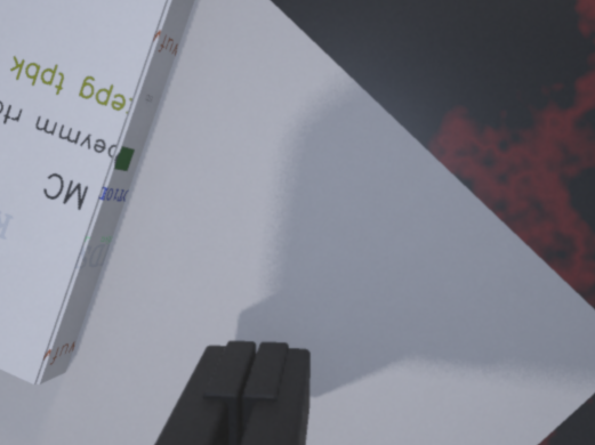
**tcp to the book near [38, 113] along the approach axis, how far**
2.2 centimeters

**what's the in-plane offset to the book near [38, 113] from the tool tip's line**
left: 6.6 centimeters, up: 7.4 centimeters

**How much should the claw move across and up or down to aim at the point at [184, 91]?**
left: 2.6 centimeters, up: 8.0 centimeters

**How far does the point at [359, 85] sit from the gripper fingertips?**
9.1 centimeters

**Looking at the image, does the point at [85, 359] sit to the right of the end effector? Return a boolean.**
false

